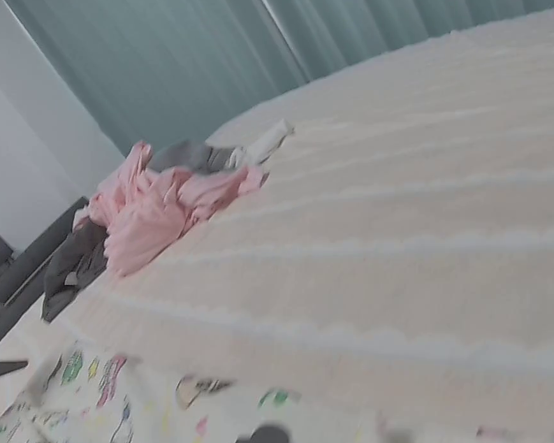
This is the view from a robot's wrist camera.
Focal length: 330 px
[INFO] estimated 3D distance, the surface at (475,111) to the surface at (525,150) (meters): 0.123
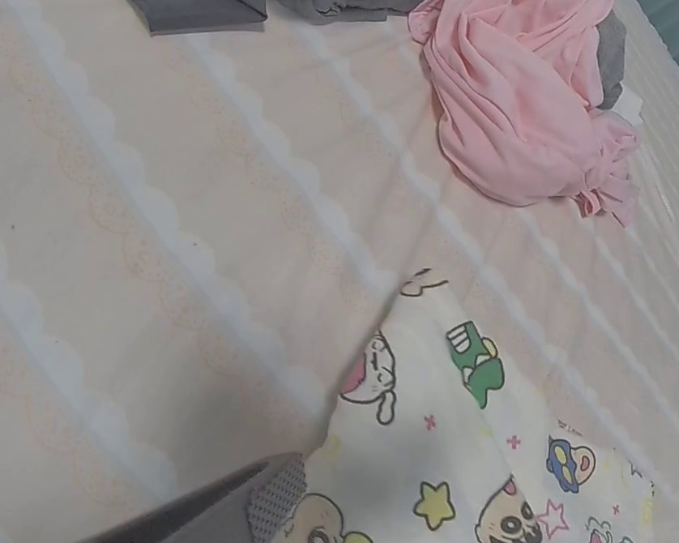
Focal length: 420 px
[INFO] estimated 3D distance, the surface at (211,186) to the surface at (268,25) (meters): 0.129
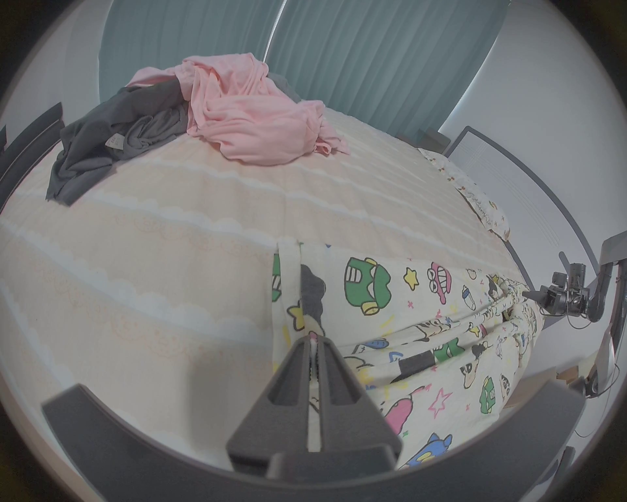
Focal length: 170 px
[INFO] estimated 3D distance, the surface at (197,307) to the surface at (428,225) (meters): 0.354
